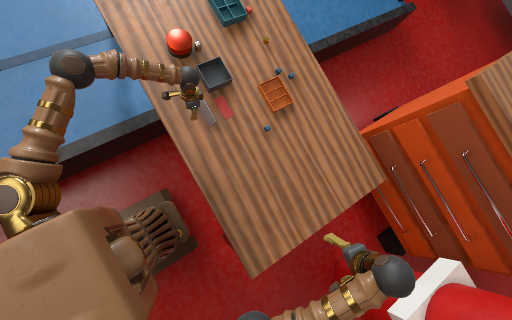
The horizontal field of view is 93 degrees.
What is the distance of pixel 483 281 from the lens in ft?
7.83

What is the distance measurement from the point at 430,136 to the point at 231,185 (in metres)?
1.12

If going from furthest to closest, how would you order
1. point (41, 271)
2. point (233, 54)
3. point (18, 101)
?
1. point (18, 101)
2. point (233, 54)
3. point (41, 271)

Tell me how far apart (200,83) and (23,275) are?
88.7 centimetres

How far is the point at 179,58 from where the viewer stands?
3.659 ft

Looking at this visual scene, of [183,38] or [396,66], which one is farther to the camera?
[396,66]

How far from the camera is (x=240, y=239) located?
3.402ft

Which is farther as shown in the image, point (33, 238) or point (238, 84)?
point (238, 84)

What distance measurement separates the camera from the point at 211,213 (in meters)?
1.84

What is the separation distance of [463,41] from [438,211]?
2693 millimetres

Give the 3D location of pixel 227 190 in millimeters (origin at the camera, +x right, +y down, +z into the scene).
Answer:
(-124, 132, 1061)

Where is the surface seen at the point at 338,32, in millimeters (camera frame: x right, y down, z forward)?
(700, -1083, 2076)

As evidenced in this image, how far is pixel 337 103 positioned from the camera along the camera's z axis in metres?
1.30

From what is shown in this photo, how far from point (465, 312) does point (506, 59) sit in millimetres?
1128

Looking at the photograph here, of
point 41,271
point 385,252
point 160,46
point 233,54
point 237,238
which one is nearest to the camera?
point 41,271

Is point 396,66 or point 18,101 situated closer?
point 18,101

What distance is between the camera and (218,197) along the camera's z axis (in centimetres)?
104.5

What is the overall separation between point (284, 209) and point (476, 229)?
1119 mm

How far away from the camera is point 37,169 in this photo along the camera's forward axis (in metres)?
0.53

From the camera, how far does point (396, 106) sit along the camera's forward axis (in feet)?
8.25

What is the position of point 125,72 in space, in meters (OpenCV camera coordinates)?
(-0.350, -0.235, 0.656)

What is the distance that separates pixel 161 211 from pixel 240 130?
811 millimetres

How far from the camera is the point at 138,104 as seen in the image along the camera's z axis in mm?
1594
